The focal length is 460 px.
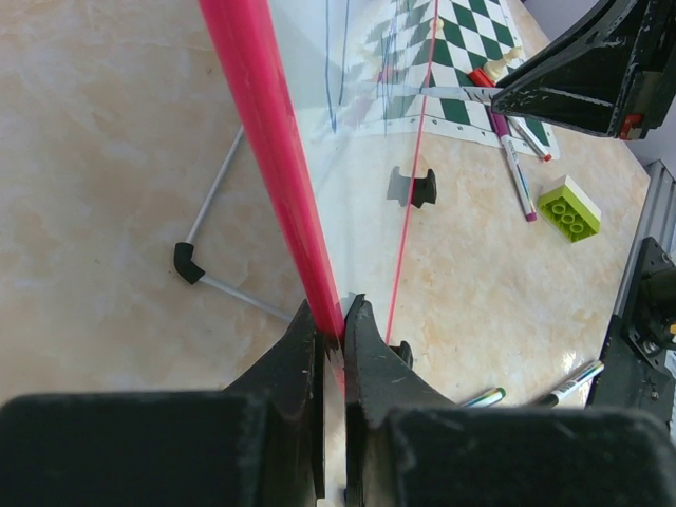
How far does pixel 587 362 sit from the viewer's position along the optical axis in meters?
0.462

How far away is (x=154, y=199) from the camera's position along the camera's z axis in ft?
0.900

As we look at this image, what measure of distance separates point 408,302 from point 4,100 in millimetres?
290

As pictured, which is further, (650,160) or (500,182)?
(650,160)

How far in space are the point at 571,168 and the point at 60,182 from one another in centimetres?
56.7

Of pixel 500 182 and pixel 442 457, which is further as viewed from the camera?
pixel 500 182

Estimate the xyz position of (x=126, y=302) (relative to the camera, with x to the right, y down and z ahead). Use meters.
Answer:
(-0.115, 0.027, 0.247)

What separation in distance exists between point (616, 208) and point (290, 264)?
514 millimetres

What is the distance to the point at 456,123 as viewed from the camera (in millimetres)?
474

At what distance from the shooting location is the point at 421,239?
39.0cm

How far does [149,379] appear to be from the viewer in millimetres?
241

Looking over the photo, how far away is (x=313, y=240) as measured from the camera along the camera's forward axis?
0.089 m

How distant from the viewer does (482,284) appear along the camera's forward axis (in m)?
0.414

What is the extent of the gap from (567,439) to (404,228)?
0.345 meters

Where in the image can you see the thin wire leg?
(208, 201)

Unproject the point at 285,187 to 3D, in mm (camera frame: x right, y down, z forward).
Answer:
(-9, -11, 78)

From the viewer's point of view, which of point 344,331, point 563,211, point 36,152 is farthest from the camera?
point 563,211

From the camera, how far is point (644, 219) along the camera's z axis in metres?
0.652
